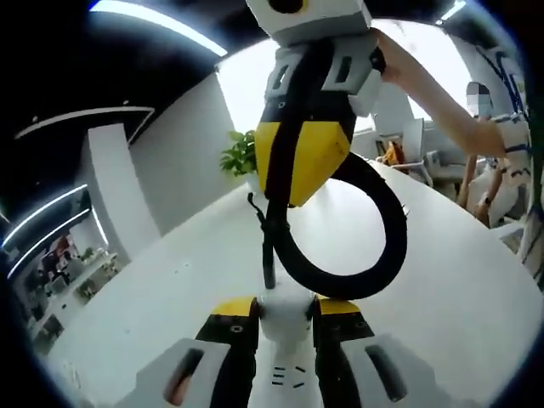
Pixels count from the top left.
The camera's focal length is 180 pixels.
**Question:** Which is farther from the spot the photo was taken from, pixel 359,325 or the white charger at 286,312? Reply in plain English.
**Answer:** That would be the white charger at 286,312.

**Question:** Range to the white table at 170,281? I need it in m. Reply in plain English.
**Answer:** It's roughly 0.34m from the lens.

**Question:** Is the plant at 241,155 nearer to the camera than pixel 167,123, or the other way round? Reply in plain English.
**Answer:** The nearer one is the plant at 241,155.

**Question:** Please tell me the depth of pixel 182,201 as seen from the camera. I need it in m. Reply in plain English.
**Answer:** It's roughly 2.58m from the lens.

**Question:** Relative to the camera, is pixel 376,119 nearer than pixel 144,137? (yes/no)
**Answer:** yes

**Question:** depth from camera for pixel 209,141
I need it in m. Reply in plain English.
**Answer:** It's roughly 2.23m from the lens.

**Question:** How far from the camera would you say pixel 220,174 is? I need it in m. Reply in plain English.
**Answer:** Looks like 2.38m.

